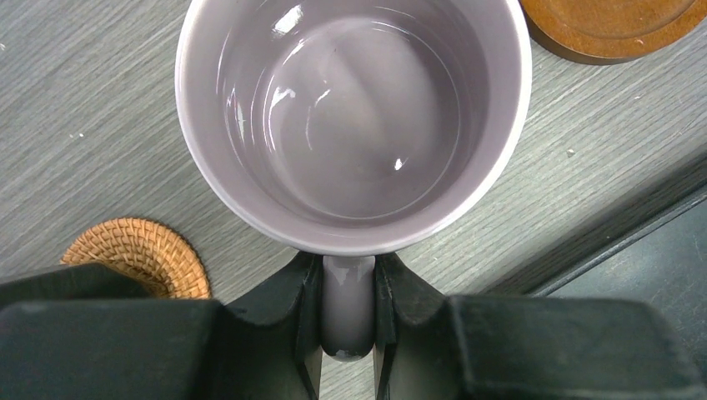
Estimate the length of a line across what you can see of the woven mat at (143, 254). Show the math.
Physical size: about 8.1 cm
Endpoints: (83, 233), (208, 277)
Size in the image = sqrt((208 - 83)^2 + (277 - 233)^2) = 133 px
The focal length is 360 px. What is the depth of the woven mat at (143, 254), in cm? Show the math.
Distance = focal length * physical size / size in the image = 360 * 8.1 / 133 = 21.9 cm
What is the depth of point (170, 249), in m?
0.211
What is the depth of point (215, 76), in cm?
10.2
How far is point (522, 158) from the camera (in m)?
0.201
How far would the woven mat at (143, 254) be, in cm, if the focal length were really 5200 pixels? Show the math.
Distance = focal length * physical size / size in the image = 5200 * 8.1 / 133 = 316.7 cm
